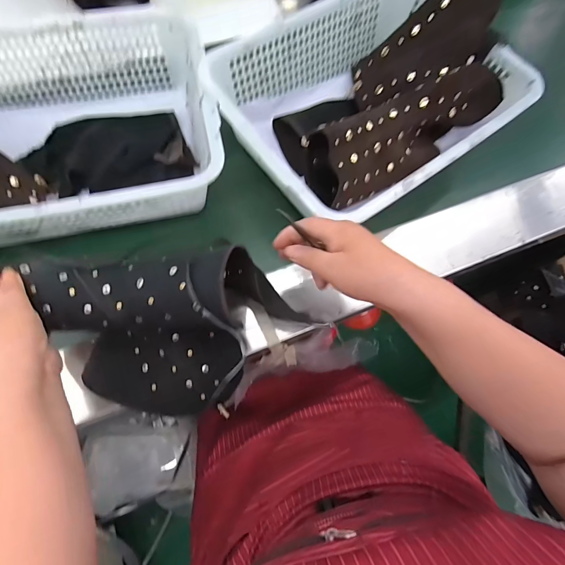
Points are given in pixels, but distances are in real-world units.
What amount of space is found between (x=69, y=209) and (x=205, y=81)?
0.226 meters

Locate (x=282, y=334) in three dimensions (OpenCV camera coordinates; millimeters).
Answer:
(0, 65, 416)

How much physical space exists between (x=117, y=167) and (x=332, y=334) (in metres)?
0.407

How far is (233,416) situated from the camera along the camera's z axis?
0.541 metres

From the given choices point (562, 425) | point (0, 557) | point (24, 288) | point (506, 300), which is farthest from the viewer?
point (506, 300)

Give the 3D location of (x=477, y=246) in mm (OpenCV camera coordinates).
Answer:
(268, -50, 455)

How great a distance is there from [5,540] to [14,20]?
0.785 meters

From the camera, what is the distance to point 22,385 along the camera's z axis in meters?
0.261

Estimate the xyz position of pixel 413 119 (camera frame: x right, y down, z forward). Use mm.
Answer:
(182, -227, 461)

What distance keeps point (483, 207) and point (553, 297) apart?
212 millimetres

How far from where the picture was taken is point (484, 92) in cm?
45.4

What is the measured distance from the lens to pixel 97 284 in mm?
329

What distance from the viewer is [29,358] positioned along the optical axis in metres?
0.273

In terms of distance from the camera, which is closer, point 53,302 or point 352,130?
point 53,302

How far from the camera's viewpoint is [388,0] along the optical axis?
20.23 inches

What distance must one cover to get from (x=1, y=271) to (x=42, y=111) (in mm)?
339

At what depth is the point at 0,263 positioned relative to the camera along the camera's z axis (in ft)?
1.047

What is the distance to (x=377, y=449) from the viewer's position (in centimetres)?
40.9

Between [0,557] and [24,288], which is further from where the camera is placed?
[24,288]

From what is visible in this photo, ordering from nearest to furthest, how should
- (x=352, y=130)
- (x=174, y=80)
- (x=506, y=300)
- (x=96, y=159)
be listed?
(x=352, y=130), (x=96, y=159), (x=174, y=80), (x=506, y=300)

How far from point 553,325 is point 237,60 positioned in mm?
616

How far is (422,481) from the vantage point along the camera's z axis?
32.3cm

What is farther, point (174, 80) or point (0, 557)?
point (174, 80)
